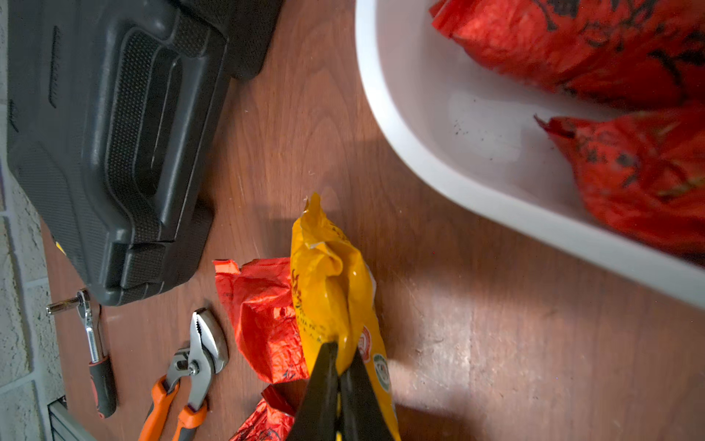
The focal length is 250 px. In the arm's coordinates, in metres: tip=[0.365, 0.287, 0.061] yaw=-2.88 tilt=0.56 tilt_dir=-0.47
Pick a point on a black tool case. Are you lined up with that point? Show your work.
Black tool case: pixel (121, 71)
Spot straight below the gripper: (380, 304)
Offset right in the picture ≈ -0.115 m
Offset up in the picture ≈ 0.113 m
Picture right, in the arm's axes = (cos(yaw), sin(yaw)) = (cos(-2.88), sin(-2.88)) = (-0.966, -0.259)
Picture up, in the arm's axes = (-sin(yaw), cos(yaw)) = (0.259, -0.966)
Move = offset right · picture right + offset up · picture up = -0.115 · (-0.966, -0.259) + 0.113 · (0.259, -0.966) = (0.140, -0.079) m
Target = tip + move = (0.365, 0.287) + (0.140, -0.079) = (0.505, 0.208) m
Length of the move = √(0.140² + (-0.079)²) = 0.161 m
Lined up (within 0.02 m)? 0.161 ≥ 0.02, so no
